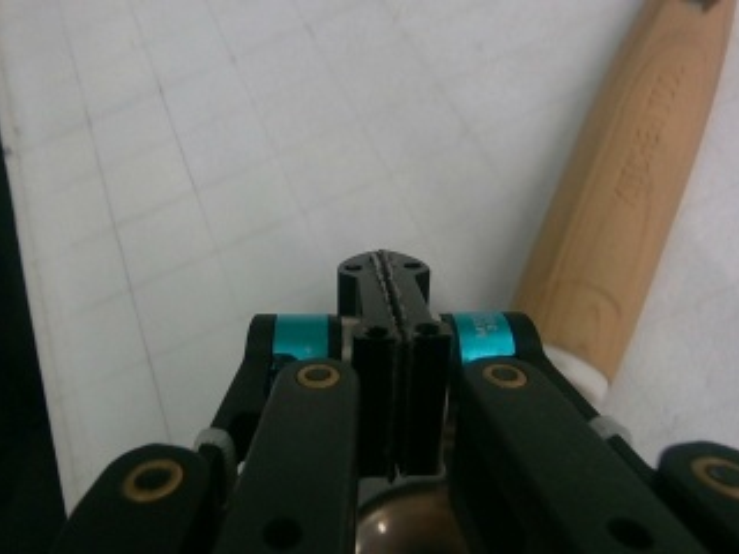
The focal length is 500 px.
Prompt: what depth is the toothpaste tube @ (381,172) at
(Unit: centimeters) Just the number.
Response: toothpaste tube not visible

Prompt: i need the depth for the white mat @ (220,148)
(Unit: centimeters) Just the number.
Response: 13.6

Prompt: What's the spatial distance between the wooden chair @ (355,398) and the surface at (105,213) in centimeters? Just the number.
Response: not in frame

